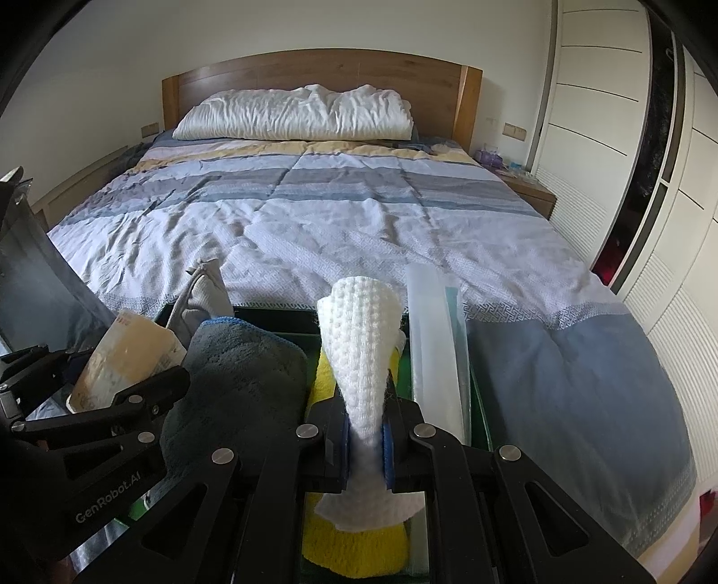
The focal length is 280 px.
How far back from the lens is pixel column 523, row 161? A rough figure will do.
About 1341 mm

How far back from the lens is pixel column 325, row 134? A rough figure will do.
About 881 mm

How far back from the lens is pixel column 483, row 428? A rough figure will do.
About 170 mm

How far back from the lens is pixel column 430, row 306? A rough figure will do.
About 233 mm

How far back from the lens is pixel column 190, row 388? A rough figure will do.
About 143 mm

